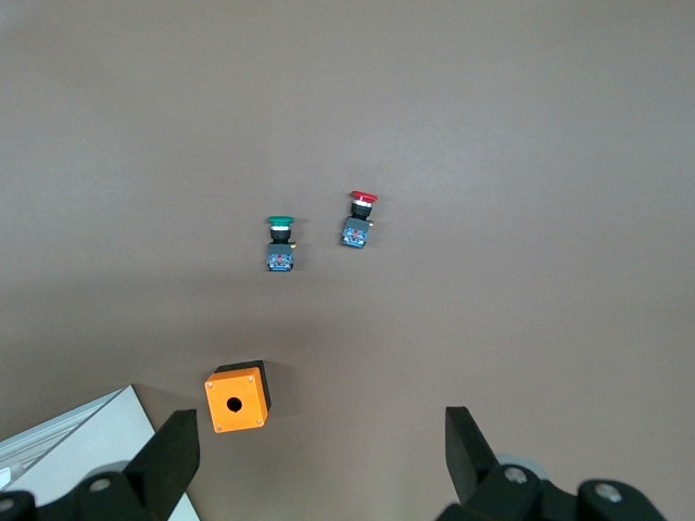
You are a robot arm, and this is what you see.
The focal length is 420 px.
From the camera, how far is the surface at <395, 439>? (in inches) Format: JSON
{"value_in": 26.3}
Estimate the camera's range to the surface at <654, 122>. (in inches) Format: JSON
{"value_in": 23.7}
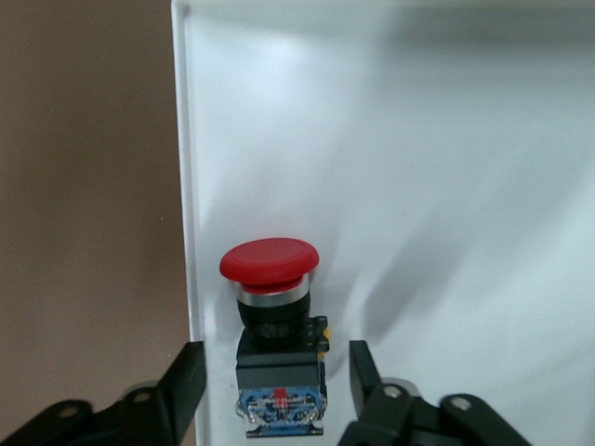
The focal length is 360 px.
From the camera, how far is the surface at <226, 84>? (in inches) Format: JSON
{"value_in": 7.4}
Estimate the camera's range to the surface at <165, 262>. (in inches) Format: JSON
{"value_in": 8.5}
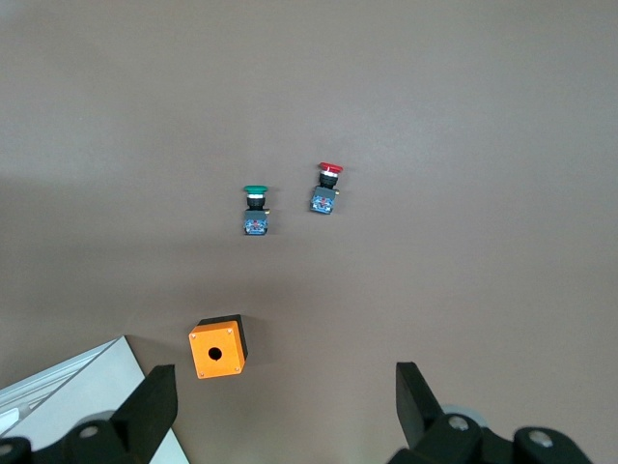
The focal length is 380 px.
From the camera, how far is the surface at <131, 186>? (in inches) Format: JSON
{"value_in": 24.5}
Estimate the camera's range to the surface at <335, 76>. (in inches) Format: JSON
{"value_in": 23.2}
